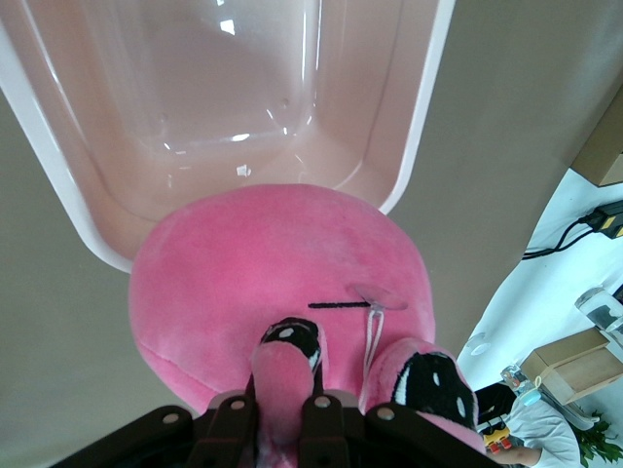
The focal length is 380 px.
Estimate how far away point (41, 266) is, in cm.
39.4
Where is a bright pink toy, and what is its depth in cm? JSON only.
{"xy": [281, 284], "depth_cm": 18.2}
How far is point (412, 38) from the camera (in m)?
0.256
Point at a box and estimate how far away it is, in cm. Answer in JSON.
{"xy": [235, 106], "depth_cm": 35.6}
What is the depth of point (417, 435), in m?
0.099
